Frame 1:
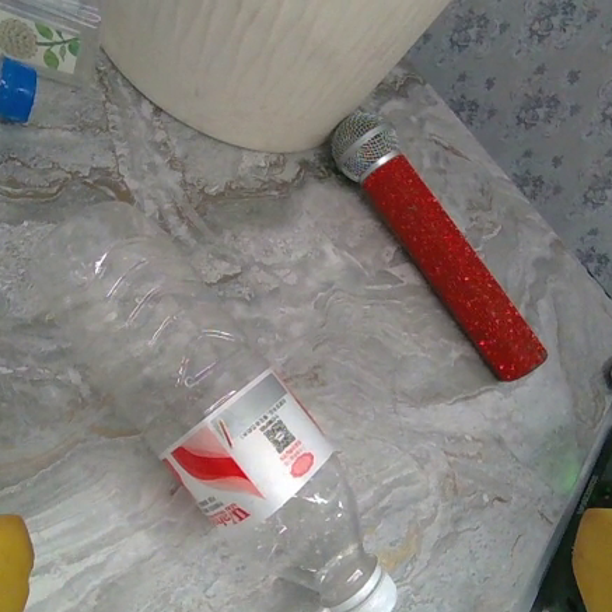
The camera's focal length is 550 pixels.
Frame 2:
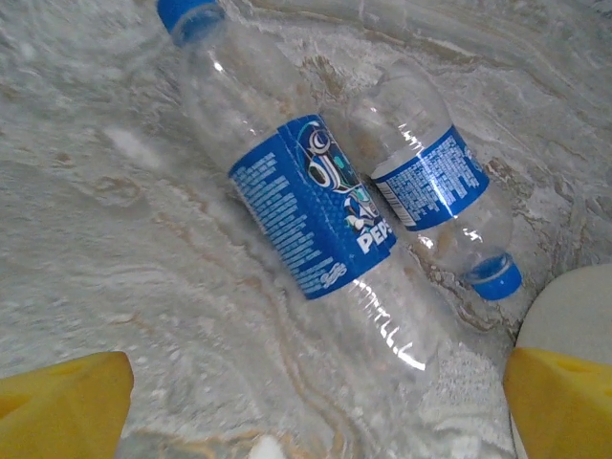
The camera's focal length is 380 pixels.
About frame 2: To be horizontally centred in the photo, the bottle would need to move left.
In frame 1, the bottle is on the left.
